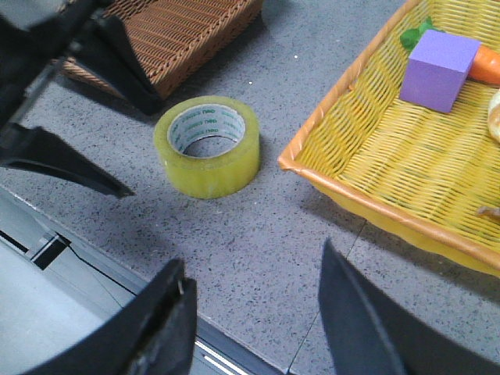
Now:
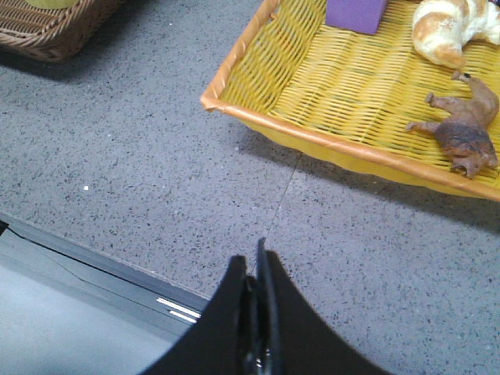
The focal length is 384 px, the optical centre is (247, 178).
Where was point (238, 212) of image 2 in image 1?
[297, 271]
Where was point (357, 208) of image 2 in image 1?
[420, 287]
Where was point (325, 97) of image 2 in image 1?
[394, 168]
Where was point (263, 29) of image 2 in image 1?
[341, 99]
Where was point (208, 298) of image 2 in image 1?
[260, 355]
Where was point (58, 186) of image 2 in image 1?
[132, 219]
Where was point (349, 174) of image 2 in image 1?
[414, 250]
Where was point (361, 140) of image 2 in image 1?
[429, 217]
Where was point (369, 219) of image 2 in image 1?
[432, 300]
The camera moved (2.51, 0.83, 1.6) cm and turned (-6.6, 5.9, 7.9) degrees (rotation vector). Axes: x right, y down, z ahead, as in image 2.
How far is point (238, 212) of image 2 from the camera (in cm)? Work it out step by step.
Match in image 1: (297, 271)
Lens distortion: small
With the camera's turn undone = (297, 271) rotated by (6.6, -5.9, -7.9) degrees = (266, 220)
Disparity in x = 266 - 238 = 28 px
Pixels from centre = 266 - 247 = 19 px
Depth = (focal length × move right - pixels from centre × move ahead) / disparity = (384 × 2.51 - 19 × 1.6) / 28 = (963.84 - 30.4) / 28 = 933.44 / 28 = 33.3 cm
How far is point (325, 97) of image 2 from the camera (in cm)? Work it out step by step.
Match in image 1: (394, 168)
Lens distortion: small
With the camera's turn undone = (394, 168) rotated by (6.6, -5.9, -7.9) degrees = (346, 107)
Disparity in x = 346 - 325 = 21 px
Pixels from centre = 346 - 247 = 99 px
Depth = (focal length × move right - pixels from centre × move ahead) / disparity = (384 × 2.51 - 99 × 1.6) / 21 = (963.84 - 158.4) / 21 = 805.44 / 21 = 38.4 cm
